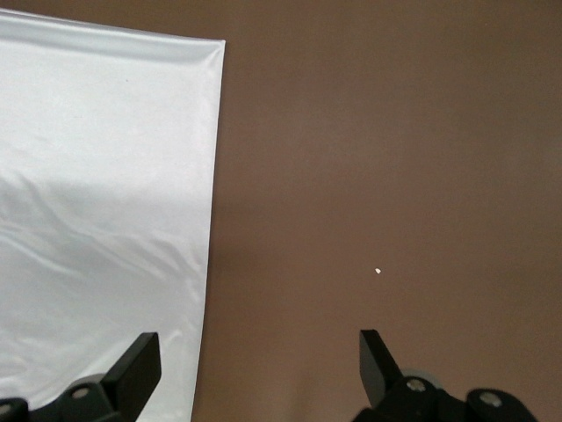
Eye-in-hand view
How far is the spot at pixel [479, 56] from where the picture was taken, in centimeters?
Its depth is about 57 centimeters.
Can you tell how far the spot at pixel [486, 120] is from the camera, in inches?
It's about 23 inches away.
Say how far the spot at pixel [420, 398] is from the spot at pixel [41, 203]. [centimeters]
63 centimeters or so.
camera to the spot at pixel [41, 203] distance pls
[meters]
The spot at pixel [41, 203] sits about 0.55 meters away.
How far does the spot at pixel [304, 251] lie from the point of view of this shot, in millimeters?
595 millimeters.
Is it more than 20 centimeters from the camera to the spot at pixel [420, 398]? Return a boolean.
False
